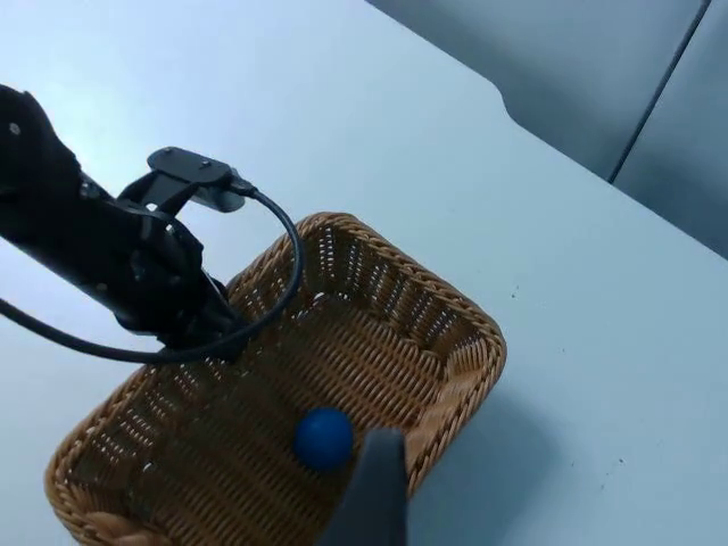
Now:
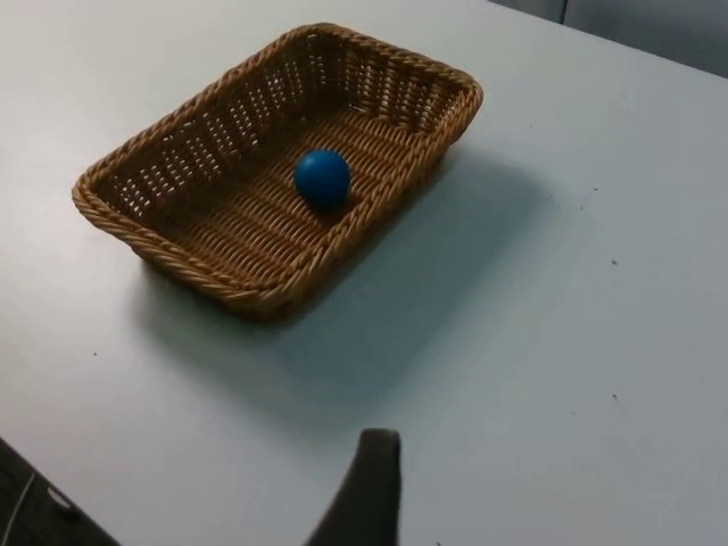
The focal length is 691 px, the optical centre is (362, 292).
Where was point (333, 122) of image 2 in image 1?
[340, 322]
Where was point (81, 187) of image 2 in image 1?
[54, 473]
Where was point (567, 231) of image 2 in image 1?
[575, 513]
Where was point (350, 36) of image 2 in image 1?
[367, 240]
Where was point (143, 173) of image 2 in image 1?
[125, 425]
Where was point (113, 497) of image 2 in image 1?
out of view
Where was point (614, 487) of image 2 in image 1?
out of view
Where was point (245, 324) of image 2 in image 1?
out of view
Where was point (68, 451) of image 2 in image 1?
out of view
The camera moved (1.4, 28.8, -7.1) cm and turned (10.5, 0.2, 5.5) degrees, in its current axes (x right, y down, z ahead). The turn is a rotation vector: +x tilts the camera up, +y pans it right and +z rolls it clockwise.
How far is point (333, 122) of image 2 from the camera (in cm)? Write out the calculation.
Match in image 1: (340, 322)
Lens distortion: small
Without the rotation = (340, 322) rotated by (-10.5, -0.2, -5.5) degrees = (346, 453)
Shift in y = 453 − 122 = 331 px
Pixels from centre = 453 − 292 = 161 px
Depth = (focal length × move down − pixels from centre × move ahead) / shift = (691 × 28.8 − 161 × (-7.1)) / 331 = (19900.8 − (-1143.1)) / 331 = 21043.9 / 331 = 63.6 cm
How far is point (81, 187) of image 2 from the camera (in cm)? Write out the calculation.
Match in image 1: (54, 473)
Lens distortion: small
Without the rotation = (54, 473) rotated by (-10.5, -0.2, -5.5) degrees = (55, 649)
Shift in y = 649 − 187 = 462 px
Pixels from centre = 649 − 292 = 357 px
Depth = (focal length × move down − pixels from centre × move ahead) / shift = (691 × 28.8 − 357 × (-7.1)) / 462 = (19900.8 − (-2534.7)) / 462 = 22435.5 / 462 = 48.6 cm
